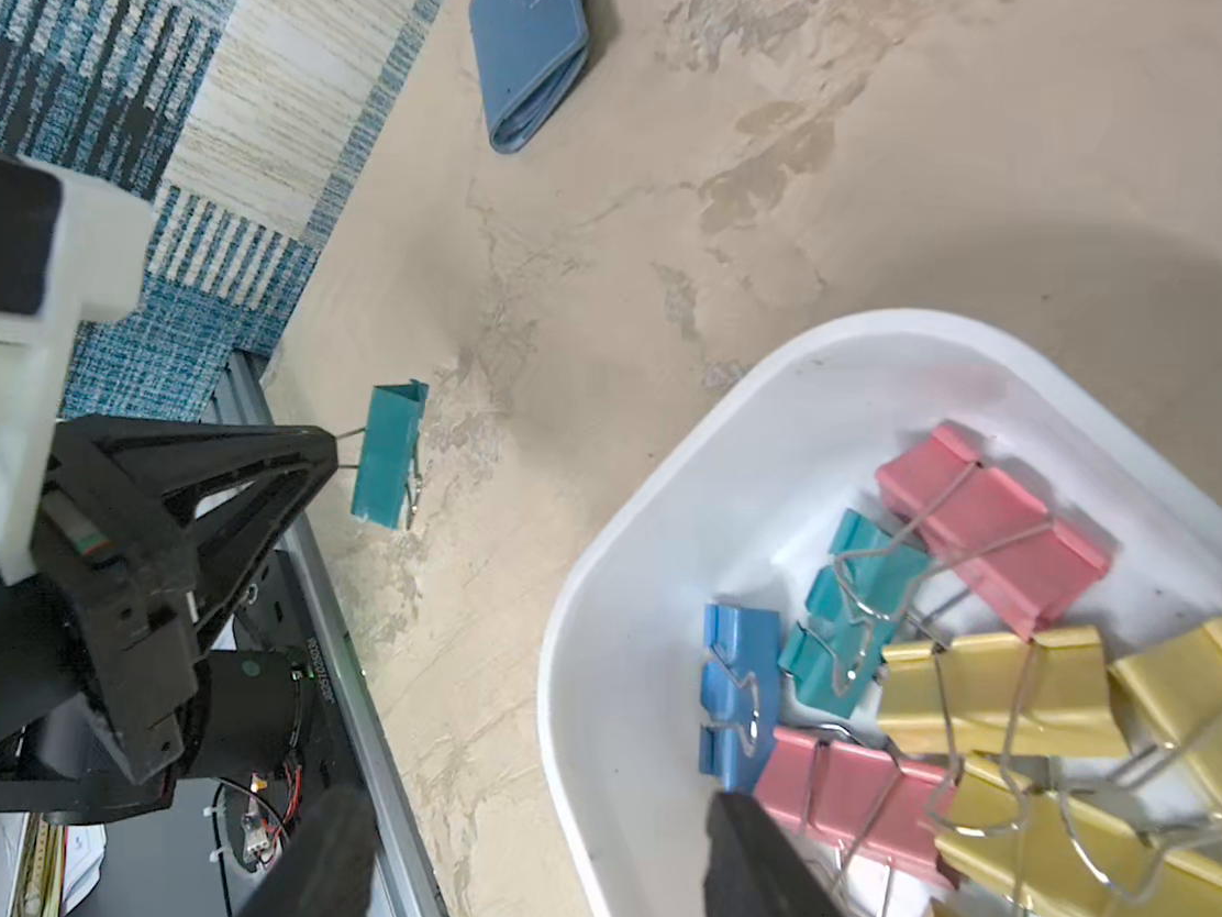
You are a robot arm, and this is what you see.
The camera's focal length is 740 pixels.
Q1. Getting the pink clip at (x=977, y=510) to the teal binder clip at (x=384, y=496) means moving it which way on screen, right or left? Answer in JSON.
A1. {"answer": "left"}

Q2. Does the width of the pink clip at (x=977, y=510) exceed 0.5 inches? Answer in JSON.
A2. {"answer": true}

